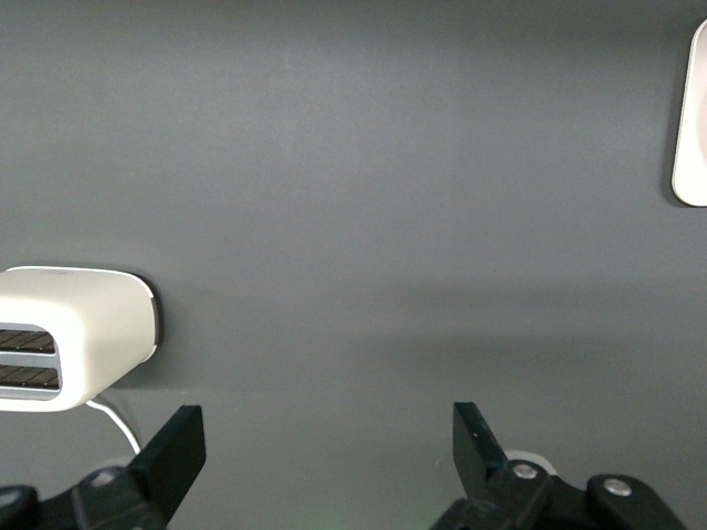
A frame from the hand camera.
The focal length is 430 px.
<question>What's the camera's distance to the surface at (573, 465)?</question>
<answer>Estimated at 61.5 centimeters.</answer>
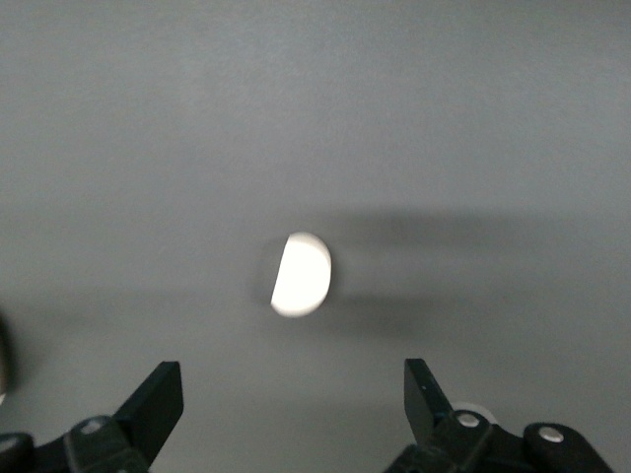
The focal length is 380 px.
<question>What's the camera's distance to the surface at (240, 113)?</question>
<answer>Estimated at 30.2 centimeters.</answer>
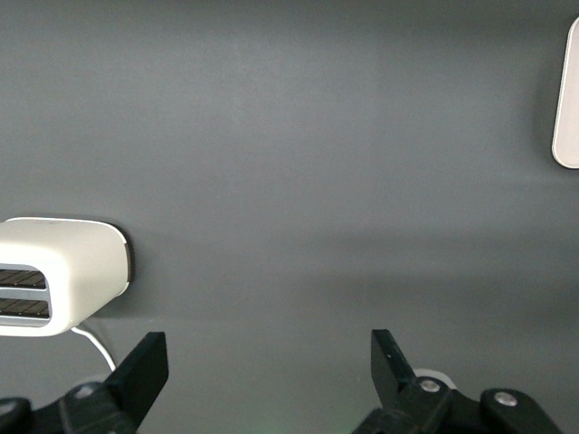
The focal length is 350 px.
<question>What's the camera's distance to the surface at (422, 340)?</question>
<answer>Estimated at 60.5 centimeters.</answer>
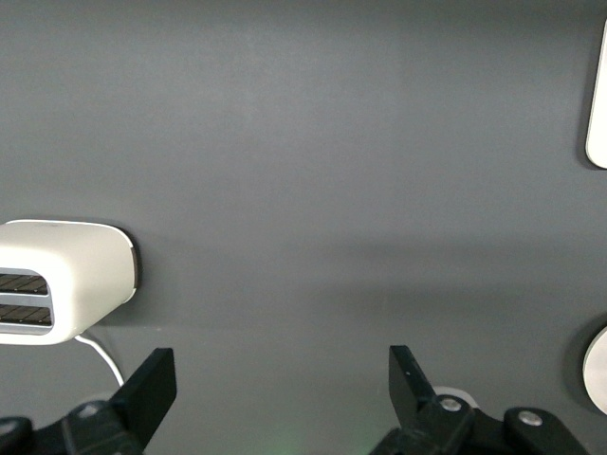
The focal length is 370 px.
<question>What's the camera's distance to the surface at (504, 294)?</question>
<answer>Estimated at 57.4 centimeters.</answer>
